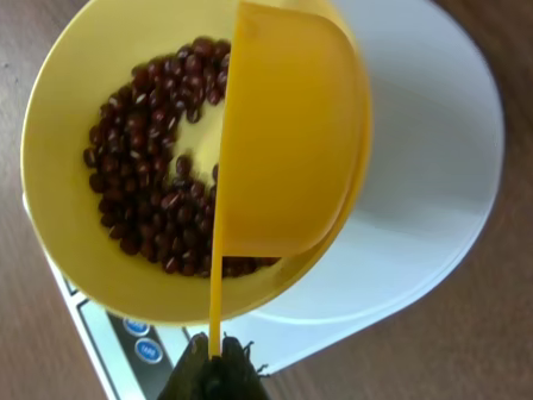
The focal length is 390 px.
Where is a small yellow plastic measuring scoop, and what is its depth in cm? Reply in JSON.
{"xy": [295, 113], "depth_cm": 9.9}
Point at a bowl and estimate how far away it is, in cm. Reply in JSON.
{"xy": [123, 31], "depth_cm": 14.3}
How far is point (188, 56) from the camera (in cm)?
14.9
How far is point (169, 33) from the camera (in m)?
0.146
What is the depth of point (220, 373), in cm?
7.3
